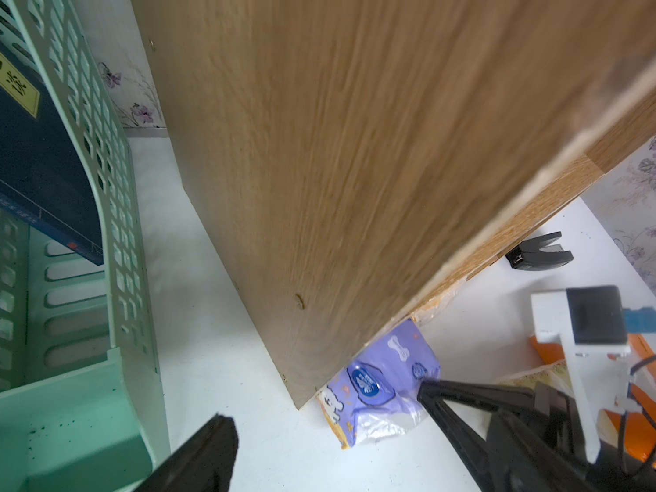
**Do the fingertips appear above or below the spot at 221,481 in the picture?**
Above.

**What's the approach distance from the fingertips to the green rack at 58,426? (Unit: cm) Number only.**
7.8

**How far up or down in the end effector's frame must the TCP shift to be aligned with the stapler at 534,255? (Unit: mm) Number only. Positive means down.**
102

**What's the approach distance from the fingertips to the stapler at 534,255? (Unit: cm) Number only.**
32.7

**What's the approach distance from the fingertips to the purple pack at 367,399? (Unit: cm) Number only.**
9.3

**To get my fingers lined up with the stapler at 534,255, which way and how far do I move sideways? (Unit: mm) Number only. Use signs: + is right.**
250

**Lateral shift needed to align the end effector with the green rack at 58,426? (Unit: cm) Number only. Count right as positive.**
-22.5

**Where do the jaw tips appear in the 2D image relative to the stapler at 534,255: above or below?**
Below.

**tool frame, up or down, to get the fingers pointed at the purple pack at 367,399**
down

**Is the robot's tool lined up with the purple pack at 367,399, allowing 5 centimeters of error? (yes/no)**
No.

